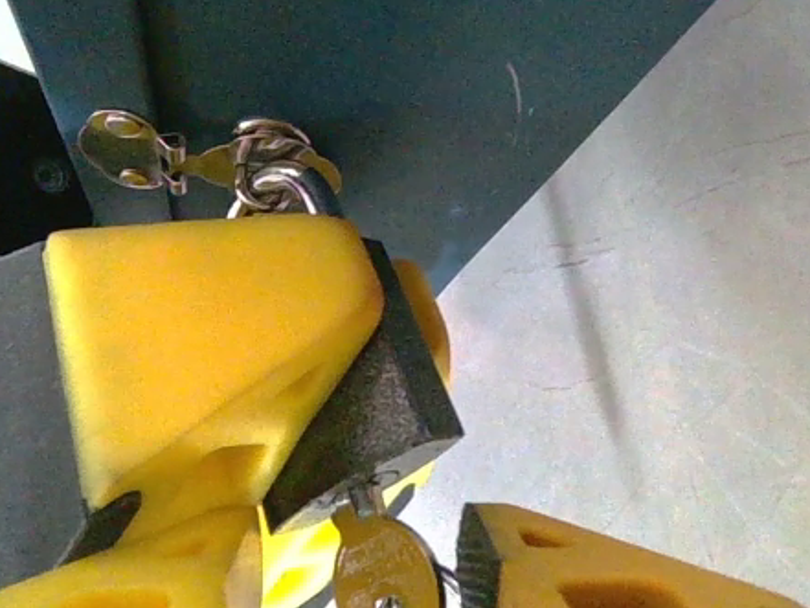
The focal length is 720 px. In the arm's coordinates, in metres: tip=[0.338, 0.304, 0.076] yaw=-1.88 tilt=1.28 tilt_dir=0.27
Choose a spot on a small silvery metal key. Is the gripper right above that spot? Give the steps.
Small silvery metal key: pixel (390, 586)
Going straight down, the gripper lands at: (361, 544)
Gap right in the picture: about 0.008 m
Gap up in the picture: about -0.006 m
Picture right, in the arm's axes = (cos(yaw), sin(yaw)) = (cos(-1.88), sin(-1.88)) = (-0.304, -0.953)
Picture up, in the arm's axes = (-sin(yaw), cos(yaw)) = (0.953, -0.304)
Move = gap right * picture right + gap up * picture up = 0.008 * (-0.304, -0.953) + (-0.006) * (0.953, -0.304) = (-0.008, -0.006) m
New position = tip + move = (0.338, 0.304) + (-0.008, -0.006) = (0.330, 0.298) m
Distance to move = sqrt((-0.008)^2 + (-0.006)^2) = 0.010 m
Lined up (within 0.02 m)? 0.010 < 0.02, so yes
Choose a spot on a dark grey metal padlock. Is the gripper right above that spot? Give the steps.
Dark grey metal padlock: pixel (395, 408)
Going straight down, the gripper lands at: (361, 544)
Gap right in the picture: about 0.019 m
Gap up in the picture: about 0.012 m
Picture right, in the arm's axes = (cos(yaw), sin(yaw)) = (cos(-1.88), sin(-1.88)) = (-0.304, -0.953)
Picture up, in the arm's axes = (-sin(yaw), cos(yaw)) = (0.953, -0.304)
Move = gap right * picture right + gap up * picture up = 0.019 * (-0.304, -0.953) + 0.012 * (0.953, -0.304) = (0.006, -0.022) m
New position = tip + move = (0.338, 0.304) + (0.006, -0.022) = (0.344, 0.282) m
Distance to move = sqrt(0.006^2 + (-0.022)^2) = 0.023 m
Lined up (within 0.02 m)? 0.023 >= 0.02, so no
